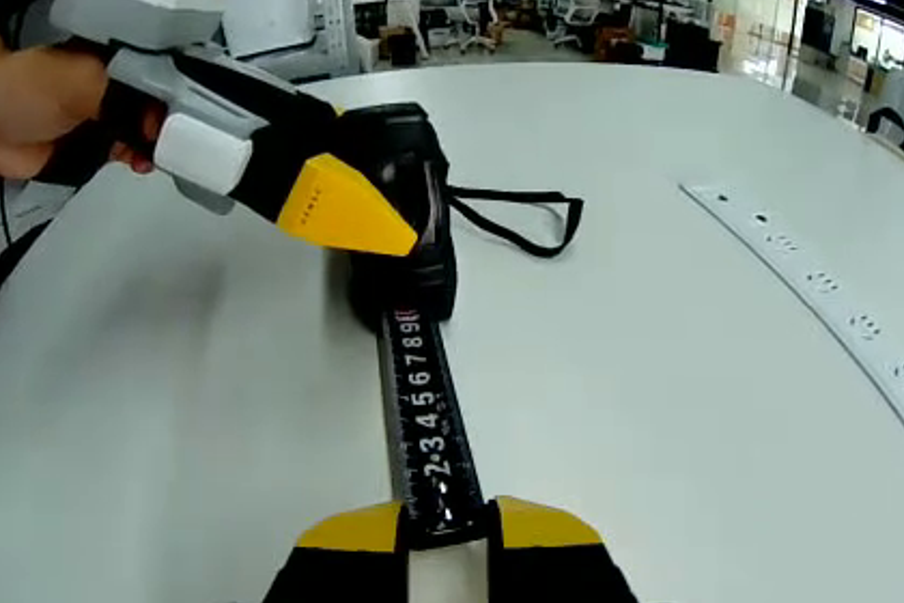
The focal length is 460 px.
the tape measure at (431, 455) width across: 0.026 meters
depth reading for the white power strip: 0.264 meters
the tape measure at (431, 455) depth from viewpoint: 0.135 meters
